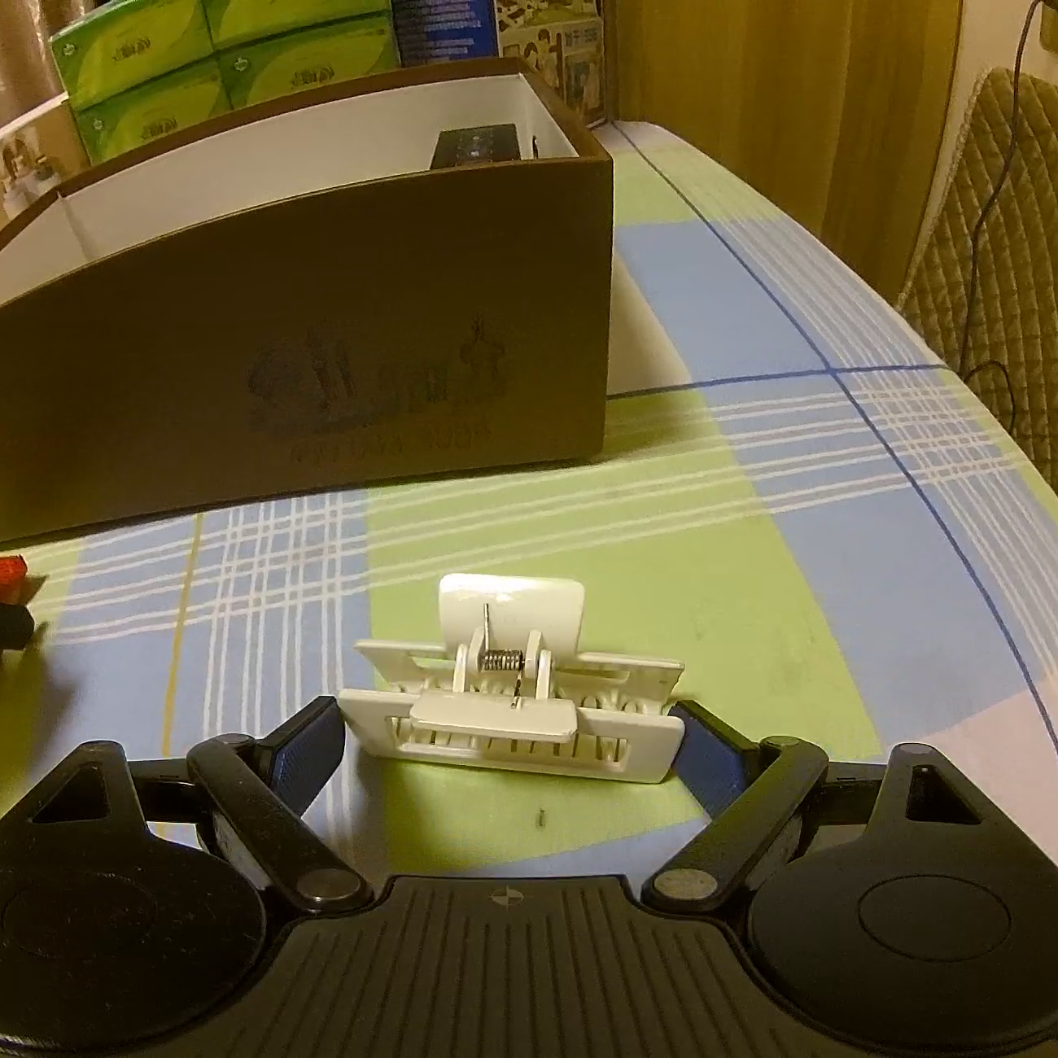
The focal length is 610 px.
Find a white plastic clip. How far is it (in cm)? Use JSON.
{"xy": [469, 688], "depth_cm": 12.5}
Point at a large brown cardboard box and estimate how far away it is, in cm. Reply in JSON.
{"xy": [261, 303], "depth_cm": 15.9}
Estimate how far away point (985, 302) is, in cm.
51.4
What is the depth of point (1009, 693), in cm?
15.3
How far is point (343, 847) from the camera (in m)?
0.152
